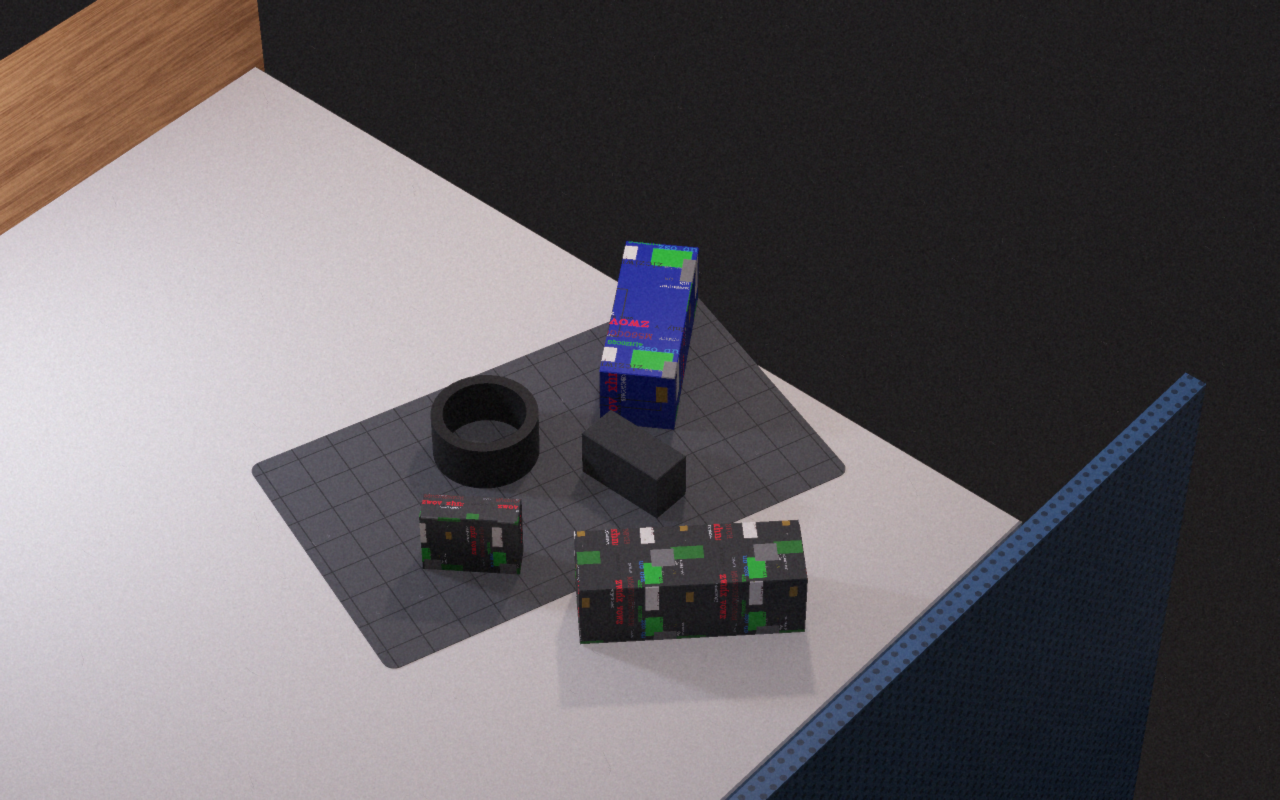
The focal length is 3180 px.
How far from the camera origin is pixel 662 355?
289.5cm

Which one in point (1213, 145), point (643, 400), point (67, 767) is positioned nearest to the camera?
point (67, 767)

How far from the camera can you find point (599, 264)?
416.1cm

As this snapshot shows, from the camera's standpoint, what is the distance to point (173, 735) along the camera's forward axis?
266.9 centimetres

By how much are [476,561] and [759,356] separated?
4.269 ft

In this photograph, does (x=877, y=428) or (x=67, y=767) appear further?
(x=877, y=428)

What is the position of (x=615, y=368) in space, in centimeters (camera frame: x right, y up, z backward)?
(-2.2, 2.9, -288.3)

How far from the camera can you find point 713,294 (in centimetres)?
412.1

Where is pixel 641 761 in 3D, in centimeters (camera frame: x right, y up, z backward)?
(0.1, -30.1, -264.9)

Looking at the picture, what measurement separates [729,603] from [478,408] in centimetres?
34.6

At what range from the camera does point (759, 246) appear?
4.19 m

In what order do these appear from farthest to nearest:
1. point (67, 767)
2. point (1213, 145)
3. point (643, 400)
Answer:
point (1213, 145), point (643, 400), point (67, 767)

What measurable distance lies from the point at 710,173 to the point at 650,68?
0.24m

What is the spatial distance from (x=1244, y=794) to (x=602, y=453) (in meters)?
1.07

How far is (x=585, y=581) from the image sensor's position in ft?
8.85

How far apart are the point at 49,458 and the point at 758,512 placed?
0.65m

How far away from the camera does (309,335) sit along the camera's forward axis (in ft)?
9.88

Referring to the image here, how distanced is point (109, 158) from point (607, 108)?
1306mm

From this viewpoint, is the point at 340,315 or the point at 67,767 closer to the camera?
the point at 67,767

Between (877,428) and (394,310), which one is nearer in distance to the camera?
(394,310)

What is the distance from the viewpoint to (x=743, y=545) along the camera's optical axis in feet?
8.95

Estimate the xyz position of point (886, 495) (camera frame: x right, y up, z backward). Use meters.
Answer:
(0.222, -0.086, -2.865)

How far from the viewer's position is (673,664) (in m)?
2.72
